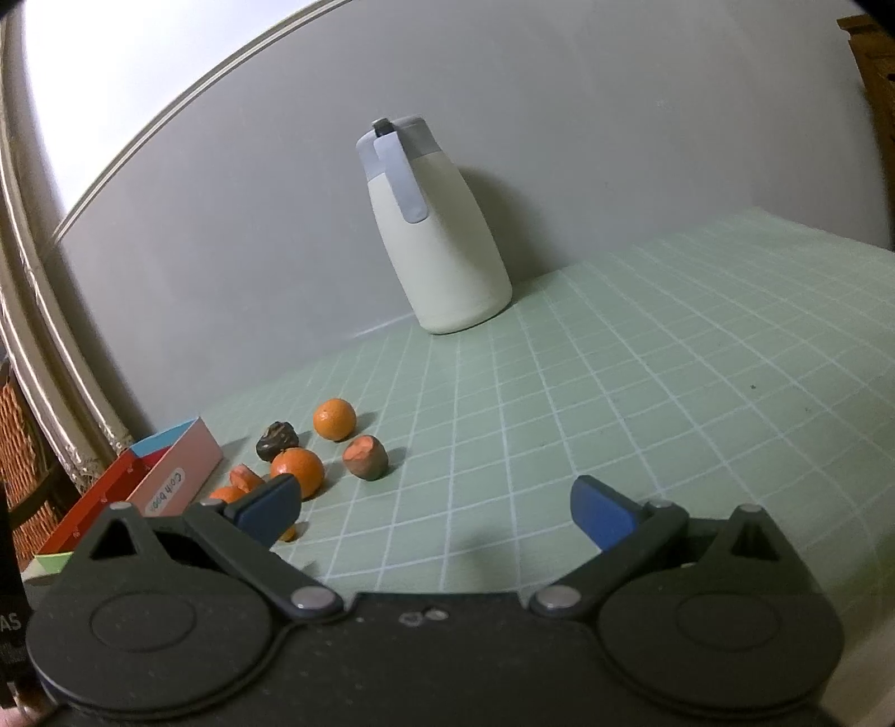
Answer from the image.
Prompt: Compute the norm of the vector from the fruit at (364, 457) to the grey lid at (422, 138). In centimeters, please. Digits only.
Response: 35.8

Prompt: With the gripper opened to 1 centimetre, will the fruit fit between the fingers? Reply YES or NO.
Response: NO

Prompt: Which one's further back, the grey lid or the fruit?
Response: grey lid

